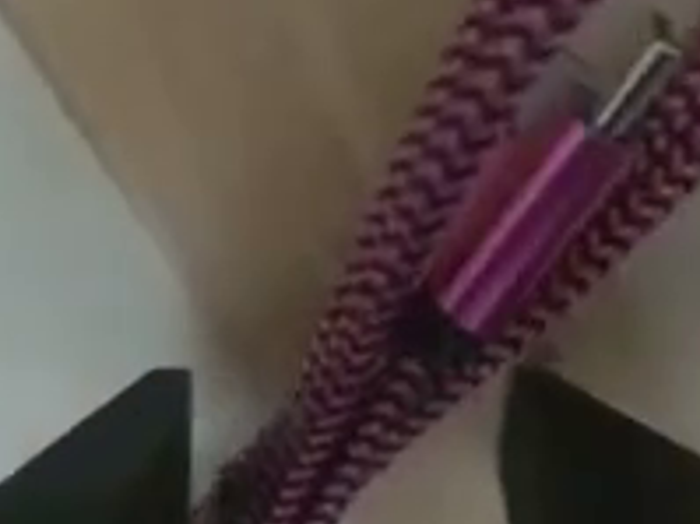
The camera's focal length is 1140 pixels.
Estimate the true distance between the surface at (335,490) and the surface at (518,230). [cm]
3.1 cm
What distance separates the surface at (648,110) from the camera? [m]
0.091 m
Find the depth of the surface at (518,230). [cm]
9.4 cm
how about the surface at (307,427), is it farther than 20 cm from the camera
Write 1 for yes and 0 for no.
0
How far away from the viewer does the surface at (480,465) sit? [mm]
113 mm
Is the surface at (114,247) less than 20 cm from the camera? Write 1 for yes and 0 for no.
1
